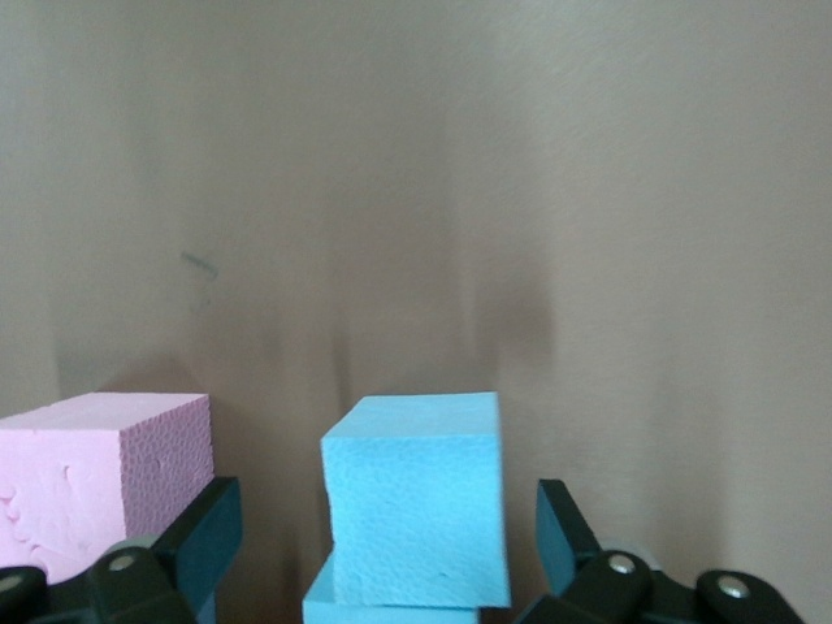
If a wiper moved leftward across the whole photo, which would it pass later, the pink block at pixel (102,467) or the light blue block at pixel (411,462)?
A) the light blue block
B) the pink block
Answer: B
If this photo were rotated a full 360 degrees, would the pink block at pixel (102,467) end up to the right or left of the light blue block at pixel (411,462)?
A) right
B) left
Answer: B
